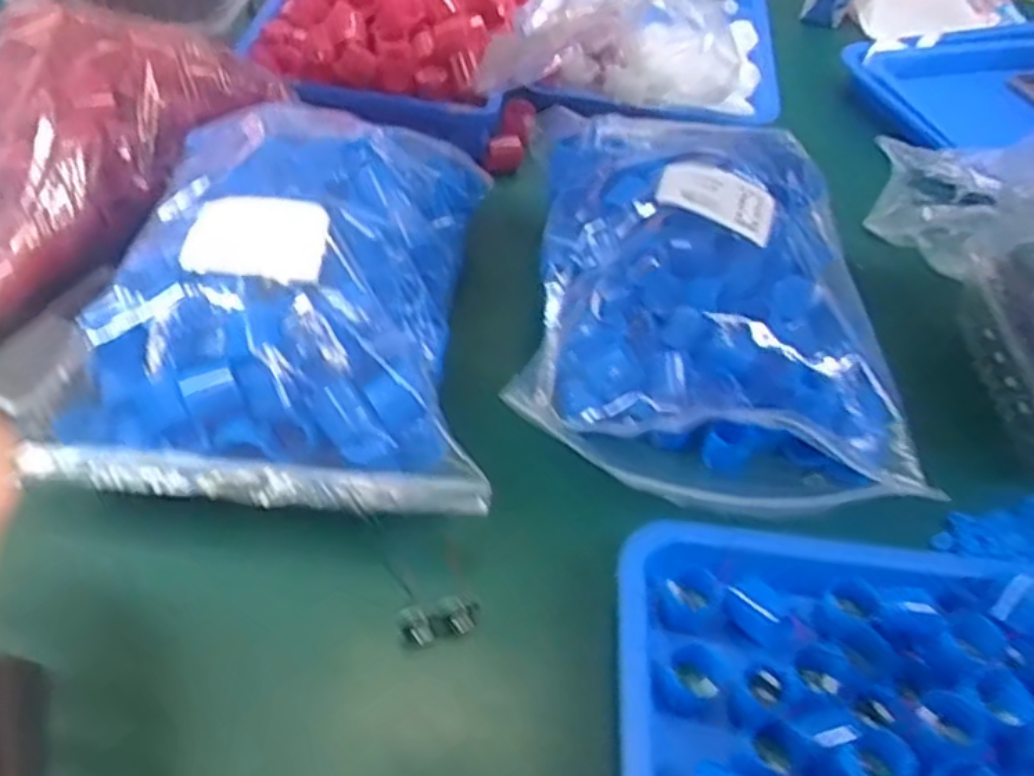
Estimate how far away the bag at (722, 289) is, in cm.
63.1
